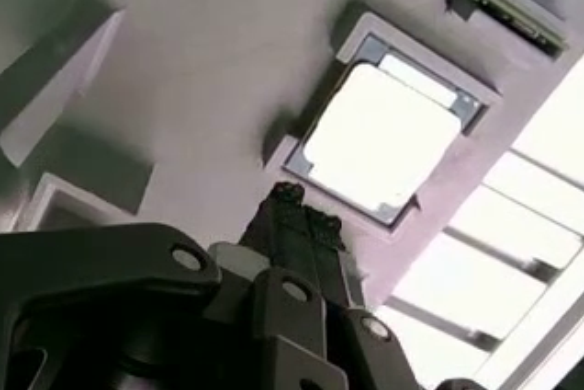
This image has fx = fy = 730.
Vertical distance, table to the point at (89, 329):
6.8 inches.
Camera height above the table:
10.0 inches.
